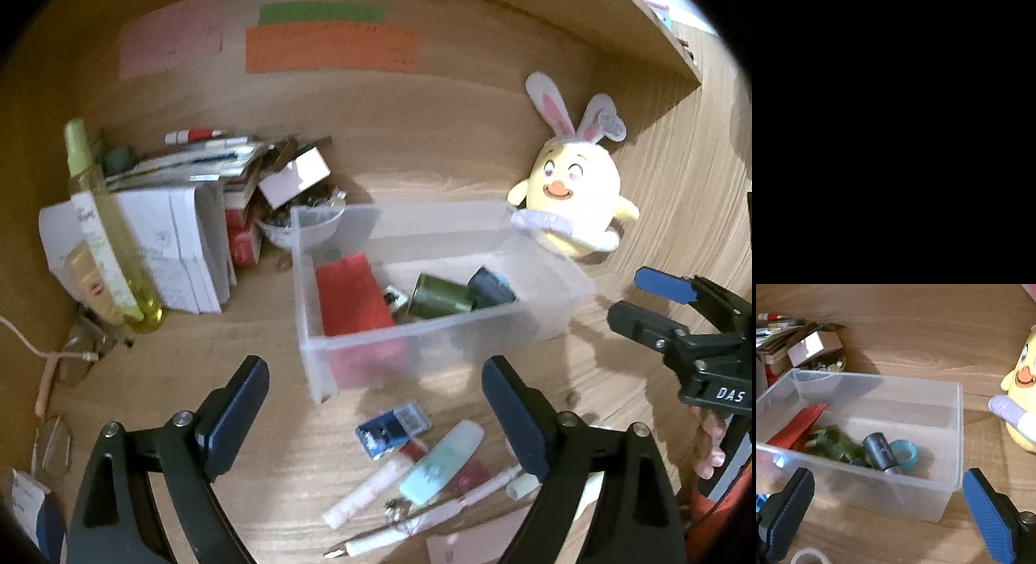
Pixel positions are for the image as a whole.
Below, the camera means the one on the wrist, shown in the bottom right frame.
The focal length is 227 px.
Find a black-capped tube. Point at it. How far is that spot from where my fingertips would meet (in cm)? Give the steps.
Where the fingertips would meet: pixel (888, 475), depth ~ 12.9 cm
Black-capped tube: pixel (881, 451), depth ~ 24.2 cm
Forward = object depth - fingertip depth = 24.2 - 12.9 = 11.3 cm
Right of the fingertips ~ -0.7 cm
Down from the fingertips ~ 0.5 cm
Total distance = sqrt(forward**2 + right**2 + down**2) = sqrt(11.3**2 + (-0.7)**2 + 0.5**2) = 11.3 cm
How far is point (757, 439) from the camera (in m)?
0.27
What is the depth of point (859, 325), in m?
0.38
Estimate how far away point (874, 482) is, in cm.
18.5
